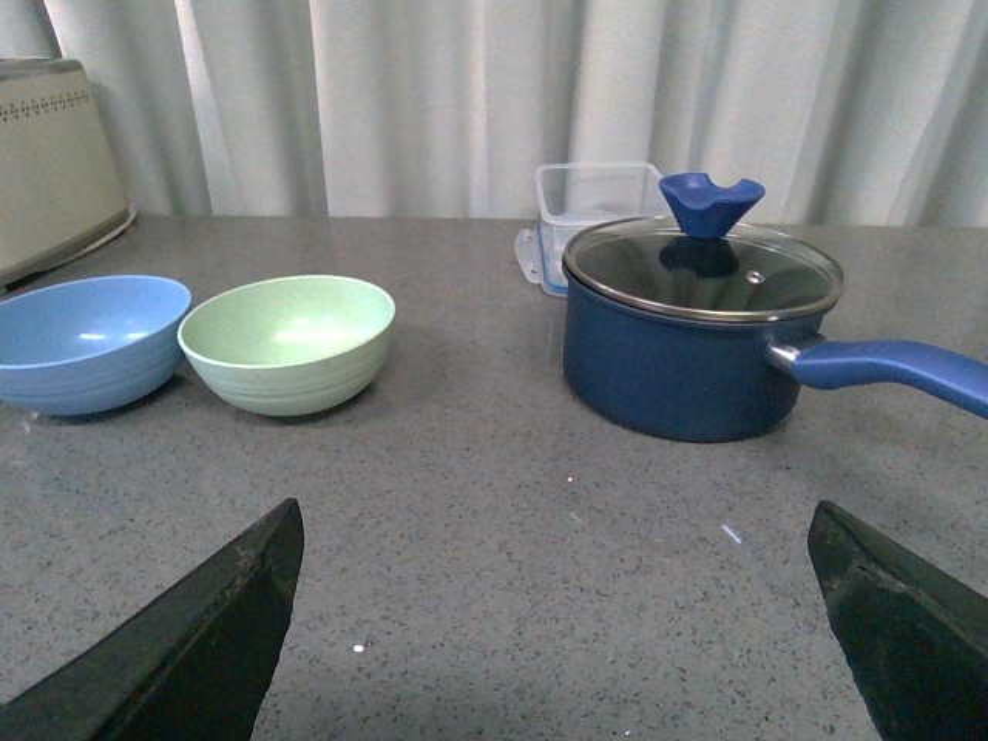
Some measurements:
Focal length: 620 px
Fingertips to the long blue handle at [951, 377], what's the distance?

24.4 centimetres

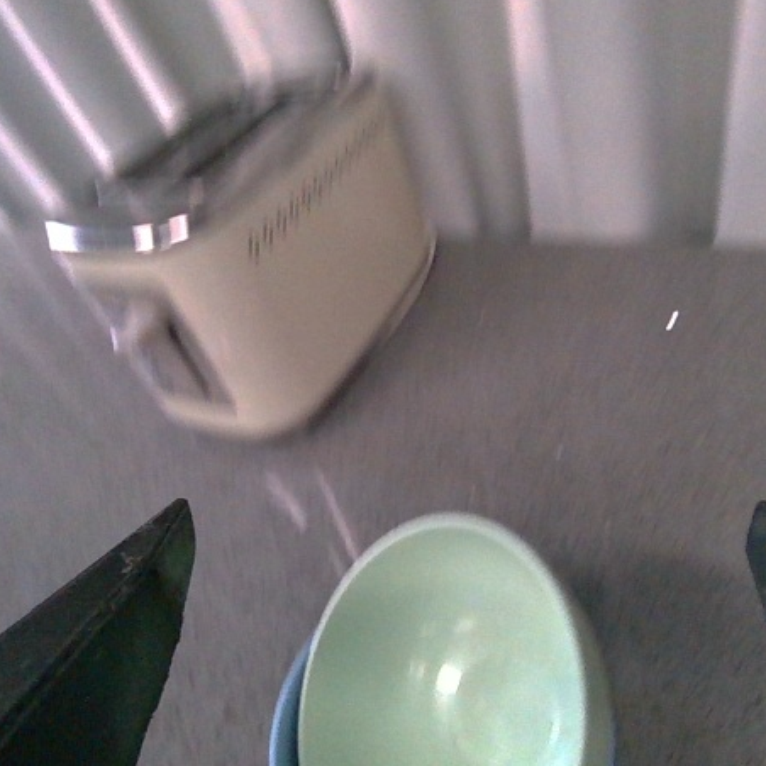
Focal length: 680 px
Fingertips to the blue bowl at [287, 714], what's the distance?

21.5 centimetres

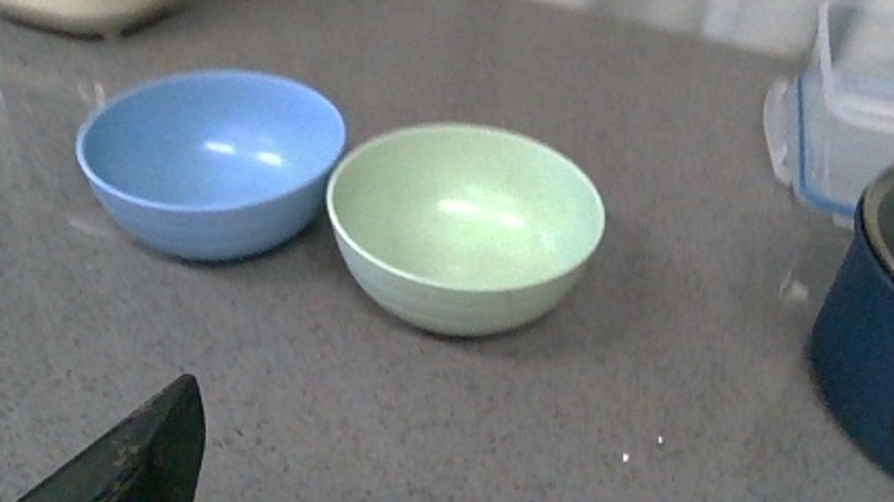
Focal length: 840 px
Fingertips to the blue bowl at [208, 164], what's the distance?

41.1 centimetres

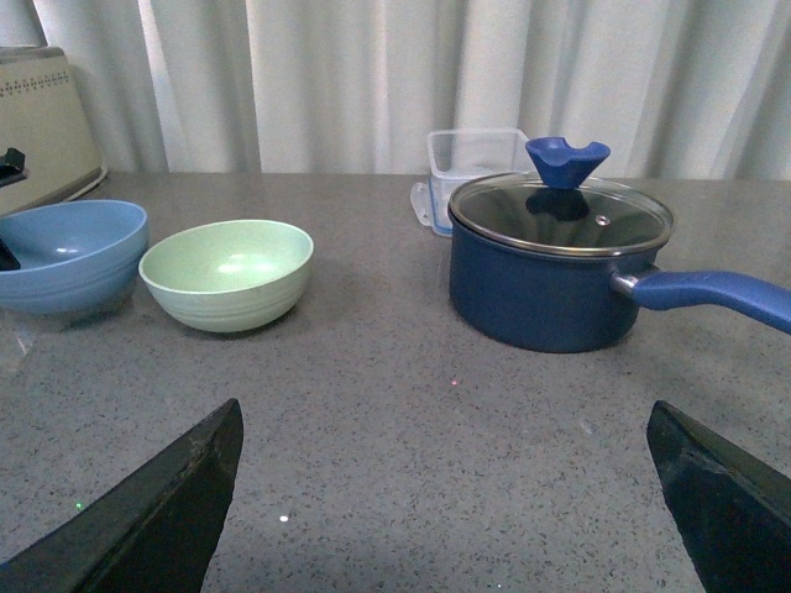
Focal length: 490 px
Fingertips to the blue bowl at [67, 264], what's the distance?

33.9 centimetres

